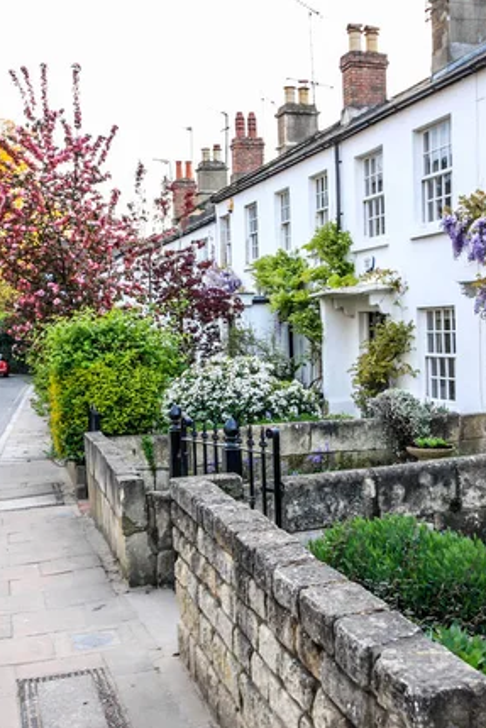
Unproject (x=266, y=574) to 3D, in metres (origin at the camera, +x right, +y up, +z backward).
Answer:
(0.11, -0.96, -3.80)

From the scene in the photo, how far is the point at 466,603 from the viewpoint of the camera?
4572 mm

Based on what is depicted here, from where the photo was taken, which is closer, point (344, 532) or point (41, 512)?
point (344, 532)

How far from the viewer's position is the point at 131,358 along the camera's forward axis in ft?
41.9

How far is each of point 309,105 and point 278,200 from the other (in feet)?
11.4

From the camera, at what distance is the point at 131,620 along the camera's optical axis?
6.87 m

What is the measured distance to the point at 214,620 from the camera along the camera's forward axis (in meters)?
4.86

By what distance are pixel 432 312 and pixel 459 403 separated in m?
1.92

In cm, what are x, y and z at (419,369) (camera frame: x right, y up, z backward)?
(308, -10, -1461)

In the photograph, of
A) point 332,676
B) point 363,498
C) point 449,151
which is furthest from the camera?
point 449,151

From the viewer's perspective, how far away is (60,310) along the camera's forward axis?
16318 millimetres

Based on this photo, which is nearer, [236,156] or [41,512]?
[41,512]

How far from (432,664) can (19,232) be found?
14977 millimetres

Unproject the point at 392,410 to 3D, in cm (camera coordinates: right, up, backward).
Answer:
(211, -66, -1179)

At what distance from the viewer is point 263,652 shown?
391 cm

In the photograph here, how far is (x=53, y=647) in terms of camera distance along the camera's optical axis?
6.36m

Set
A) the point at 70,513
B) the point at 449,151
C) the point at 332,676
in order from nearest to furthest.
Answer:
the point at 332,676 < the point at 70,513 < the point at 449,151

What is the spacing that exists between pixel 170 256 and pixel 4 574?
1269cm

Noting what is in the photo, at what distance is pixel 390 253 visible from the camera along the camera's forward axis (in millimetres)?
15361

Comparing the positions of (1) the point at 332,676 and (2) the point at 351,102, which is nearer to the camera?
(1) the point at 332,676

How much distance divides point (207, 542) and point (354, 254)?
492 inches

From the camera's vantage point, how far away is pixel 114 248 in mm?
17511

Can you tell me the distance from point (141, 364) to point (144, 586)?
5.59 m
